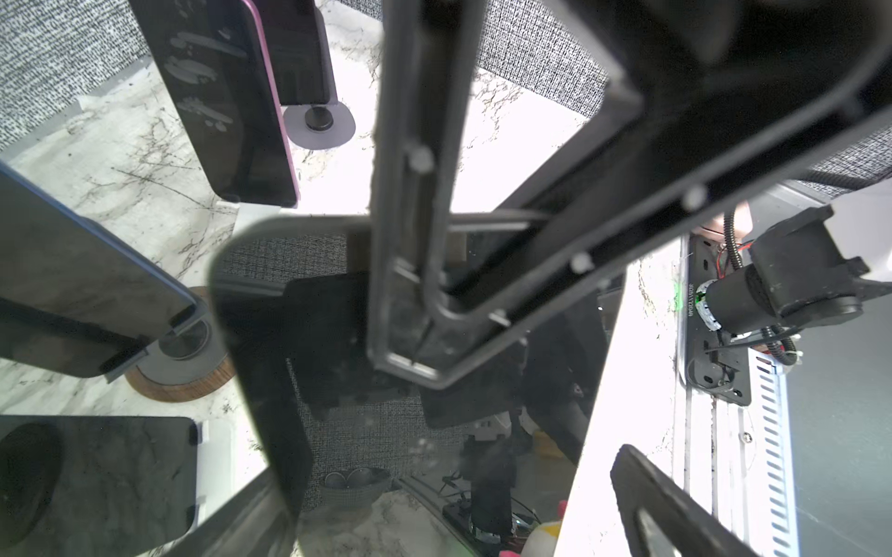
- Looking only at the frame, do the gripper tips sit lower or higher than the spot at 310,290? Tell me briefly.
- In the frame, the gripper tips appear lower than the spot at 310,290.
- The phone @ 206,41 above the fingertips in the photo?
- Yes.
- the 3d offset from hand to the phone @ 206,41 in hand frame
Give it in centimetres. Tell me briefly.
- 16.1 cm to the left, 12.9 cm up and 18.7 cm forward to reach the phone @ 206,41.
